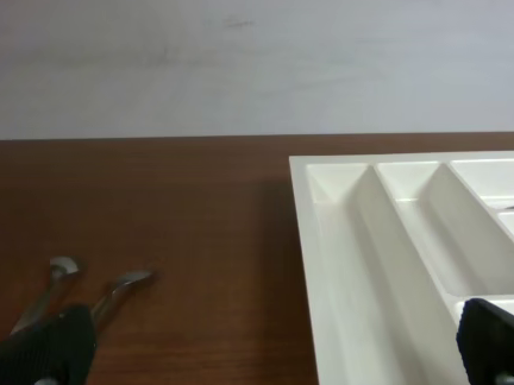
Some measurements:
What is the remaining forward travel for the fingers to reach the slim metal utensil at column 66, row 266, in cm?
about 21.2 cm
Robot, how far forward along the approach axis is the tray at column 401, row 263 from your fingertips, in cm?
about 19.3 cm
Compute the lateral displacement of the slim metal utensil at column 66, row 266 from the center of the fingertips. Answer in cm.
left by 19.6 cm
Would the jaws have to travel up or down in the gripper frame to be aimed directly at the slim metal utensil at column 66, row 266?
down
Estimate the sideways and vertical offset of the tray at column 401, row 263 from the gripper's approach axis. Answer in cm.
right by 10.3 cm and down by 13.0 cm
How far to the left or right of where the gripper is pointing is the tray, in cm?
right by 10.3 cm
